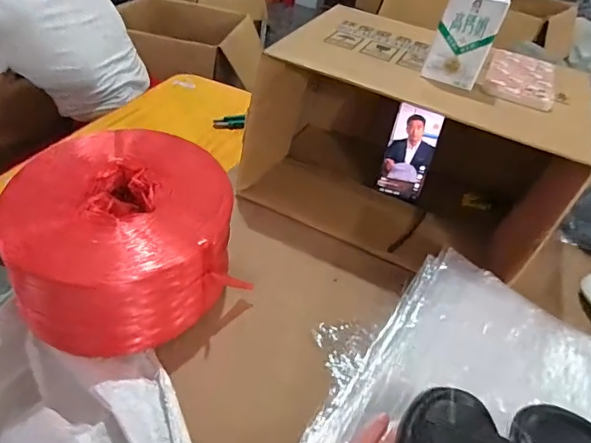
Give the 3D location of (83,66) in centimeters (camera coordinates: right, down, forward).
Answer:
(-54.5, -39.9, 116.2)

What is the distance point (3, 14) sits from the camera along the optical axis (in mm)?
1013

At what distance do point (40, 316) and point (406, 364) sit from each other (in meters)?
0.412

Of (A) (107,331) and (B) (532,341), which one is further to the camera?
(B) (532,341)

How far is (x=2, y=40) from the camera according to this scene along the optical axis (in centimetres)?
104.5

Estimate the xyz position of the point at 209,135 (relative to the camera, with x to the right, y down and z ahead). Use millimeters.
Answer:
(-170, -170, 913)

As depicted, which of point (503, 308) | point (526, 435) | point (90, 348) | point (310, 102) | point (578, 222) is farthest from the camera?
point (310, 102)

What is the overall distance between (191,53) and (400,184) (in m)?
1.058

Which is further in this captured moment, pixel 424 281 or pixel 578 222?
pixel 578 222

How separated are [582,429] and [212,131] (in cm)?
72.1

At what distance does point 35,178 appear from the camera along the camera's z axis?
0.520 metres

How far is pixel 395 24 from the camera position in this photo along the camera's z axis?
0.769m

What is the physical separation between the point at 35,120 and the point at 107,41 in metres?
0.365

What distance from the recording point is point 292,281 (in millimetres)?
644

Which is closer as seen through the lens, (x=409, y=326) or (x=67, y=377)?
(x=67, y=377)

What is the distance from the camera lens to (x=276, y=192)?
0.784 meters

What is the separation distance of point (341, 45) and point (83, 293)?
0.460m

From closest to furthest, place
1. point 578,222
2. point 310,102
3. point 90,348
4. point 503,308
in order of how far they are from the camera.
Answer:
point 90,348 → point 503,308 → point 578,222 → point 310,102

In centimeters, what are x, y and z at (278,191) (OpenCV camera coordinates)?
(-3.0, -5.1, 78.7)

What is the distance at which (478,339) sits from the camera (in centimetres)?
57.4

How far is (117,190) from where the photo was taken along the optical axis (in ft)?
1.870

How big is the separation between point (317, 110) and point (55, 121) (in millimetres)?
939

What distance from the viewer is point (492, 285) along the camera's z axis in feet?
2.025
